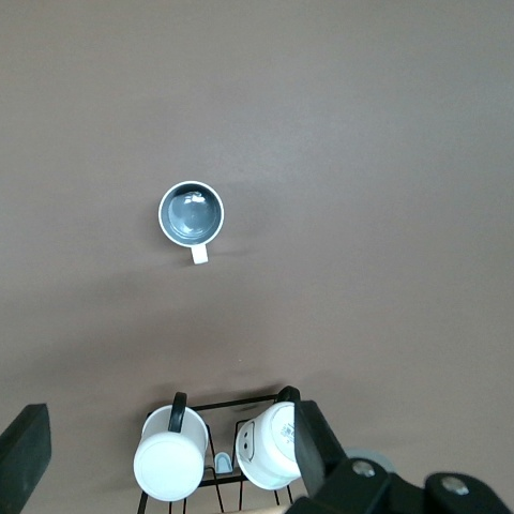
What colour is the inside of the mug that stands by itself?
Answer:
The inside of that mug is blue-grey.
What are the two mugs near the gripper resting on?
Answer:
A black wire rack
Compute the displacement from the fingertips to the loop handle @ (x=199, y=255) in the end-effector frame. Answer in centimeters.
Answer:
1.5 centimetres right / 1.8 centimetres up / 40.0 centimetres forward.
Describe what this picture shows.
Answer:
A robot gripper's camera looks down on a plain surface with one upright mug standing alone and two more mugs on a black wire rack near the gripper.
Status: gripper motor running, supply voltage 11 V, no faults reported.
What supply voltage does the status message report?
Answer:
11 V
